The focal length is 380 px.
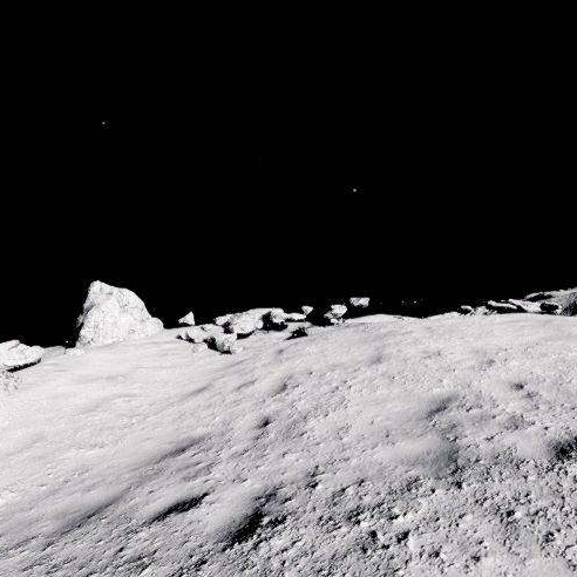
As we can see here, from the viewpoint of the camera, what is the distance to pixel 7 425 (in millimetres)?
7120

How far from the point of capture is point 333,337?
10.8 meters

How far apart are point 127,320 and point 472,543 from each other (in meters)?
13.6

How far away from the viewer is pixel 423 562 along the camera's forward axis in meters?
2.55

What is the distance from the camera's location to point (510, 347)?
797 cm

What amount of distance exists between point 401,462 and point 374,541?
1.40 metres

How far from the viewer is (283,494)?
3921 mm

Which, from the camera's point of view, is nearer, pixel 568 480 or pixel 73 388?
pixel 568 480

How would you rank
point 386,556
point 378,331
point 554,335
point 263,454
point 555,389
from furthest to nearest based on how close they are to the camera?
1. point 378,331
2. point 554,335
3. point 555,389
4. point 263,454
5. point 386,556

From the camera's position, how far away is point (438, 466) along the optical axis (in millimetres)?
3901

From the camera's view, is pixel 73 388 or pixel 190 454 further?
pixel 73 388

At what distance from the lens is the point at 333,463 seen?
4448mm

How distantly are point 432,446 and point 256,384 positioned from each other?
4490mm

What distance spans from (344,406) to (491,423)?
2281 mm

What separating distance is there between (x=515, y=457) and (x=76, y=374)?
10.2 m

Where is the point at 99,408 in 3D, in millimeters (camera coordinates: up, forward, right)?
(-2642, 8013, -4089)

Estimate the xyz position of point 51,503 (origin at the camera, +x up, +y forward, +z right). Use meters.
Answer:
(-2.84, 4.82, -3.11)

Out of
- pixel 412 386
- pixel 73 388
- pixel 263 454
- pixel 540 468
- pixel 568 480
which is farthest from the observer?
pixel 73 388

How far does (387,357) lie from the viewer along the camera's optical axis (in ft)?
27.1

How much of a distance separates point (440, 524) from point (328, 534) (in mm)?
899

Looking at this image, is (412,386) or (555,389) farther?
(412,386)

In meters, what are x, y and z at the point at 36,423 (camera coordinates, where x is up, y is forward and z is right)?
(-2.68, 7.22, -4.90)

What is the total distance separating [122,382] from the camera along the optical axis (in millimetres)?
9565
